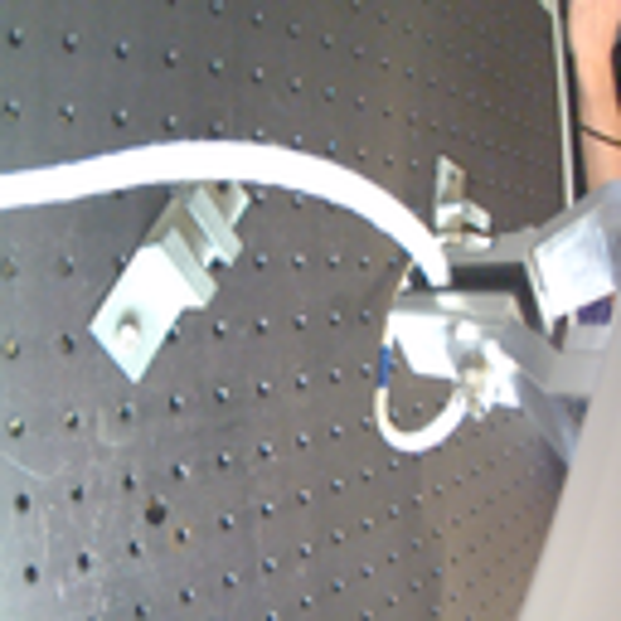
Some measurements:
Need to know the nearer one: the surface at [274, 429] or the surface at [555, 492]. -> the surface at [274, 429]
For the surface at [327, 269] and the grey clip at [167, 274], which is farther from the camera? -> the surface at [327, 269]
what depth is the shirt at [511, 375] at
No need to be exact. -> The camera can't see the shirt from here.
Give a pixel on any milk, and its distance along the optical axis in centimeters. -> This photo doesn't show any milk.
